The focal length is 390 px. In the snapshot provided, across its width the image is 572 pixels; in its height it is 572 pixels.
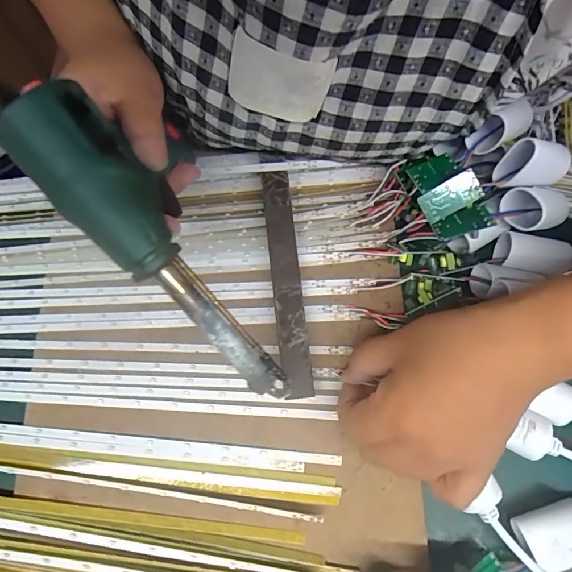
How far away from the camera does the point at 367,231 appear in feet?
0.948

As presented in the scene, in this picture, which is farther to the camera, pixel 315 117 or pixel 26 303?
pixel 26 303

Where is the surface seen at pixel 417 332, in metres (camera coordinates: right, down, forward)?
(0.073, 0.026, 0.216)

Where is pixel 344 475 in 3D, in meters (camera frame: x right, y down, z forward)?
(0.038, 0.123, 0.252)

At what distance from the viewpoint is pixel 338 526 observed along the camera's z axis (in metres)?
0.244

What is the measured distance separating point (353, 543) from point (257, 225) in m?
0.223

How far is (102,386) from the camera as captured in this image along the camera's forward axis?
0.269 meters

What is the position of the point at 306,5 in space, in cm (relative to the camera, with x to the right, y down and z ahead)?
(0.9, -12.7, 17.5)

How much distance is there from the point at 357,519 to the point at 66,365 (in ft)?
0.727

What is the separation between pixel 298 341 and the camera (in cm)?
25.9

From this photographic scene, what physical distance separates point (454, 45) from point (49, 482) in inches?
13.63

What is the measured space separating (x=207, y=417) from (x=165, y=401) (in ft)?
0.101

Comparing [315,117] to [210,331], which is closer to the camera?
[210,331]

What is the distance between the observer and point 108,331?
27.8 cm

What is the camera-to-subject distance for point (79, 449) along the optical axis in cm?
25.7

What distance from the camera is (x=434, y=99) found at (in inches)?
8.41

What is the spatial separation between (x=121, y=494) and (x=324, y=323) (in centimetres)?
17.4

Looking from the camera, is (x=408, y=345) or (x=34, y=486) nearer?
(x=408, y=345)

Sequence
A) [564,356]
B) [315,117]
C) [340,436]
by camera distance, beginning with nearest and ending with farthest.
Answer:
[564,356] < [315,117] < [340,436]

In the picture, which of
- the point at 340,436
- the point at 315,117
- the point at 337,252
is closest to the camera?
the point at 315,117

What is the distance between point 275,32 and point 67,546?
12.41 inches

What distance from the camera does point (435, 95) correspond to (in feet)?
0.696

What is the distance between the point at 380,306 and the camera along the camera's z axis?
0.282 m
